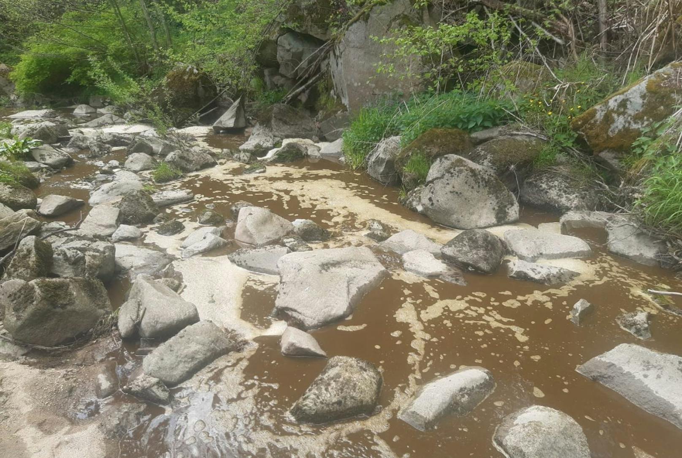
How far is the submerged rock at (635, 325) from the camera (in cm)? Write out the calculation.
Edge pixels: (616, 321), (649, 321)
True span ~ 23.5 cm
Apparent span = 649 - 616 = 33 px
Focal length ~ 440 px
Depth = focal length * true span / apparent span = 440 * 23.5 / 33 = 313.3 cm
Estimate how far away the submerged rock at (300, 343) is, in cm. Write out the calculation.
Edge pixels: (280, 351), (326, 353)
True span ~ 30.6 cm
Apparent span = sqrt((326 - 280)**2 + (353 - 351)**2) = 46 px
Depth = focal length * true span / apparent span = 440 * 30.6 / 46 = 292.7 cm
